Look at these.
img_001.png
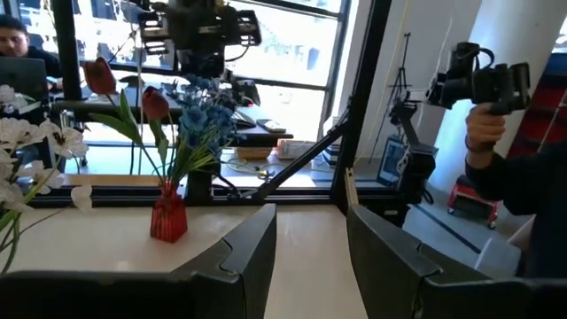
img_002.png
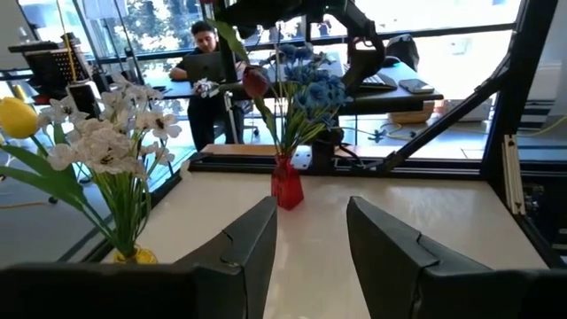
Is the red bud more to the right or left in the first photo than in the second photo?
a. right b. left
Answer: b.
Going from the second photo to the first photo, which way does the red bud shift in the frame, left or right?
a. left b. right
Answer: a.
